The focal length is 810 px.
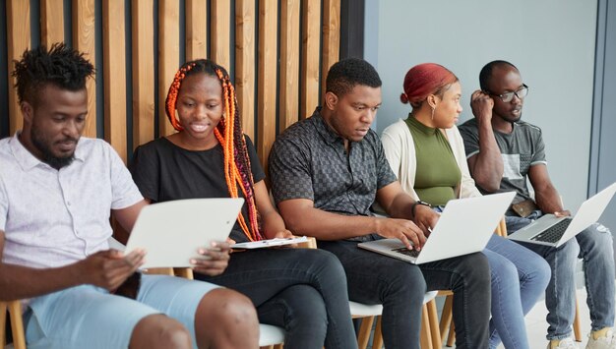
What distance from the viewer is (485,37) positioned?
4555 mm

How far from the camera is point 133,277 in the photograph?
230 cm

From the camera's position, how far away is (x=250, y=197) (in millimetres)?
2928

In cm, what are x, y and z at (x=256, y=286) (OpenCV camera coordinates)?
(-16, 36, 258)

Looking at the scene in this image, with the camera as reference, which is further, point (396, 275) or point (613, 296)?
point (613, 296)

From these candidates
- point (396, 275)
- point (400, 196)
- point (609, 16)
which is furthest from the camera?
point (609, 16)

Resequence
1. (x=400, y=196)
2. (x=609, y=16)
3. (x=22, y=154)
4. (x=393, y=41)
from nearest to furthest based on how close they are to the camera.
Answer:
(x=22, y=154) < (x=400, y=196) < (x=393, y=41) < (x=609, y=16)

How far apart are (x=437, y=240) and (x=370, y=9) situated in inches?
53.3

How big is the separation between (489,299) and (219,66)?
50.5 inches

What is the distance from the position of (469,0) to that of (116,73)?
7.57 ft

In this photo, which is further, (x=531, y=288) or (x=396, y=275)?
(x=531, y=288)

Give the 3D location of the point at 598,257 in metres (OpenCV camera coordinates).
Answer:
(1.36, 0.39, 3.78)

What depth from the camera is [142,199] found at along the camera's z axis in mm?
2574

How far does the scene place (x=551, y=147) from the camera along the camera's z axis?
506cm

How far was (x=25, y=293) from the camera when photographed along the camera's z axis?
2.03m

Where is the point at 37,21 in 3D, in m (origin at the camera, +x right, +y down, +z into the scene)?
(-0.89, -0.51, 2.67)

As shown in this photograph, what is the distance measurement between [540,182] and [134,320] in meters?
2.70

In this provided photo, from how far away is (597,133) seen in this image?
546 cm

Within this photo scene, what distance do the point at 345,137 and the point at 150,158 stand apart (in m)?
0.81

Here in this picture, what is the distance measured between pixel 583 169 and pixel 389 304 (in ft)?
10.1

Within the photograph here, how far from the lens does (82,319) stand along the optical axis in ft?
6.79

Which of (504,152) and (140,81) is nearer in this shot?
(140,81)

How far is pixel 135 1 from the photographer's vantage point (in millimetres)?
2863
